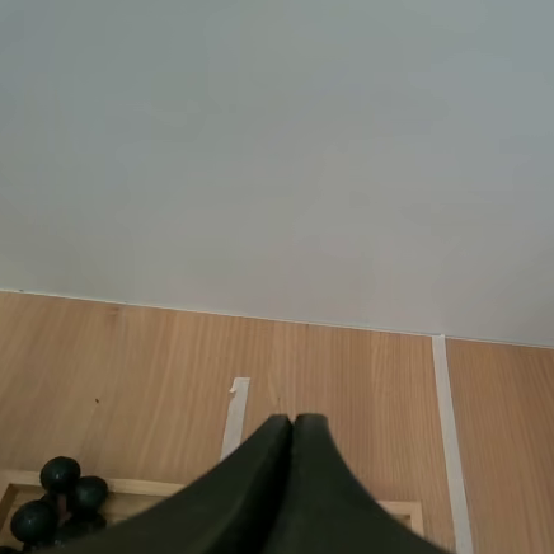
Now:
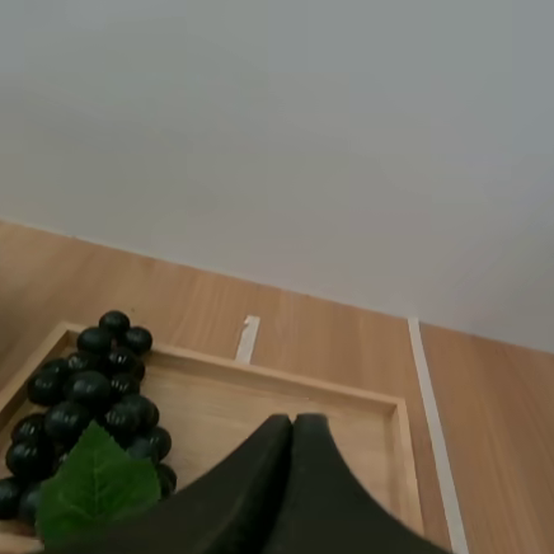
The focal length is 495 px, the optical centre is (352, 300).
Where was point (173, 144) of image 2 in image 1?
[94, 192]
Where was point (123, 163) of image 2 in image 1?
[42, 218]
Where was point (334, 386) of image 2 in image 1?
hidden
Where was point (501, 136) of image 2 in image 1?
[551, 136]
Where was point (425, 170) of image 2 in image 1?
[439, 189]
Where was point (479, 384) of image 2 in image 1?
[518, 429]
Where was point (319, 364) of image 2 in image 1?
hidden
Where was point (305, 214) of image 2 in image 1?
[286, 248]
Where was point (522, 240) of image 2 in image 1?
out of view
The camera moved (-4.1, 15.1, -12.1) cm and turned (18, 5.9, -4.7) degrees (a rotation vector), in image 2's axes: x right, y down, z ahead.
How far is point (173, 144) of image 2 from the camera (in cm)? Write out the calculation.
In image 1: (94, 192)
Lens distortion: small
Corrected for the turn = (94, 192) rotated by (-18, -5.9, 4.7) degrees = (37, 324)
Shift in y = 324 − 144 = 180 px
Pixels from centre = 324 − 300 = 24 px
Depth = (focal length × move down − pixels from centre × move ahead) / shift = (495 × 15.1 − 24 × (-12.1)) / 180 = (7474.5 − (-290.4)) / 180 = 7764.9 / 180 = 43.1 cm
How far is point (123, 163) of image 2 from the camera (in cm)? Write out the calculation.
In image 1: (42, 218)
Lens distortion: small
Corrected for the turn = (42, 218) rotated by (-18, -5.9, 4.7) degrees = (-28, 345)
Shift in y = 345 − 163 = 182 px
Pixels from centre = 345 − 300 = 45 px
Depth = (focal length × move down − pixels from centre × move ahead) / shift = (495 × 15.1 − 45 × (-12.1)) / 182 = (7474.5 − (-544.5)) / 182 = 8019 / 182 = 44.1 cm
